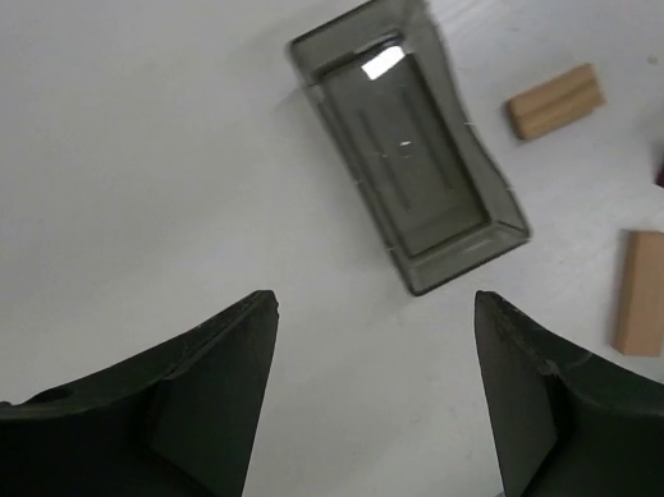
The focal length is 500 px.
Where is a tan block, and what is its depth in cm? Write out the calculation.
Pixel: (648, 281)
Endpoints: (637, 354), (654, 232)
Size in the image = √((654 - 637)² + (354 - 232)²) = 123 px
Actual size ≈ 8.9 cm
Depth = focal length · actual size / size in the image = 500 · 8.9 / 123 = 36.2 cm
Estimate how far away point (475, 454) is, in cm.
37.9
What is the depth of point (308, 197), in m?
0.35
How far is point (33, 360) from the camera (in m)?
0.35
